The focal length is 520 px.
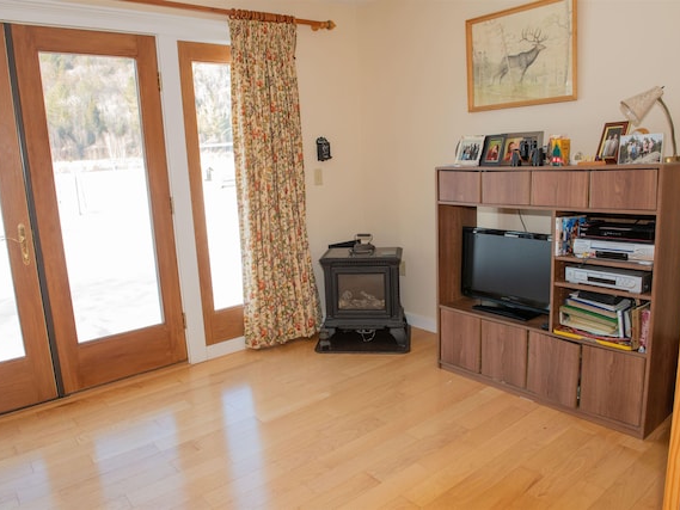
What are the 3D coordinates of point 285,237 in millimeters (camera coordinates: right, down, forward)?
(-408, -134, 3864)

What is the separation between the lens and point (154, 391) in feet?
10.8

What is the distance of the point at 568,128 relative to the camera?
3.01 metres

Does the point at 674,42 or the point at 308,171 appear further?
the point at 308,171

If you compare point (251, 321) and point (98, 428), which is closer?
point (98, 428)

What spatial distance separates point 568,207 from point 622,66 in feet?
2.81

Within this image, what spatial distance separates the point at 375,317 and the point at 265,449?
147cm

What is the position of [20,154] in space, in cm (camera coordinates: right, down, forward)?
(-178, -56, 292)

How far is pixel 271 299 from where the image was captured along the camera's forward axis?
3840 mm

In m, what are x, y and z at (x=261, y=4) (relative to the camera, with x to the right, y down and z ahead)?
(-0.55, -1.77, 3.66)

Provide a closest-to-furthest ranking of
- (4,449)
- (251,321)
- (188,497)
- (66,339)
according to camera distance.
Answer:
(188,497)
(4,449)
(66,339)
(251,321)

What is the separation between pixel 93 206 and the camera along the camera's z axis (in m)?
3.21

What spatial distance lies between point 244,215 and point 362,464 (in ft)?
6.38

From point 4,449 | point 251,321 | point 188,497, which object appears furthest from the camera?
point 251,321

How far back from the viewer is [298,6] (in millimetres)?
3837

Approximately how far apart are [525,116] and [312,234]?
1804 millimetres

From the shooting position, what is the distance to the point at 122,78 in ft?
10.6

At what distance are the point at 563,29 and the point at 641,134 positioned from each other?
88 cm

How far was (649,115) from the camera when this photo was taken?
8.69 feet

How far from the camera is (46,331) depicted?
3.11 m

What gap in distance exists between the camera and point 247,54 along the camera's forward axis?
139 inches

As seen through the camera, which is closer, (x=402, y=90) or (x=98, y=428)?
(x=98, y=428)

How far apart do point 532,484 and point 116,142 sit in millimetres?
2964
